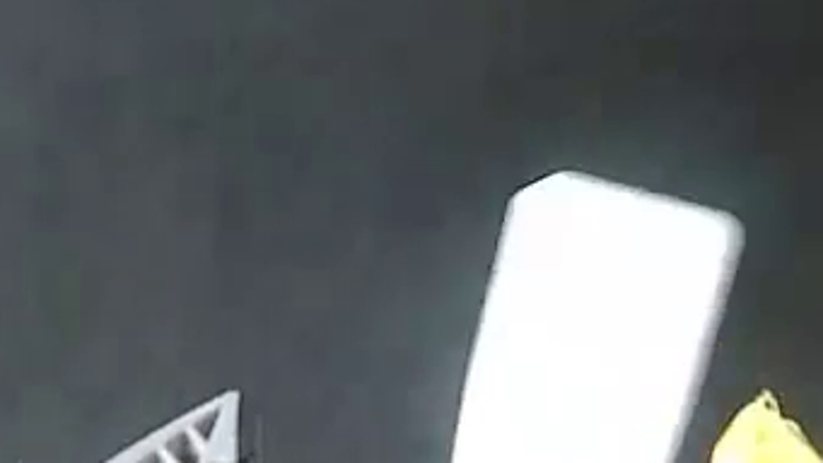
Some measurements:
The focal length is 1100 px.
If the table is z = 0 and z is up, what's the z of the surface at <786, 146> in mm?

0 millimetres.

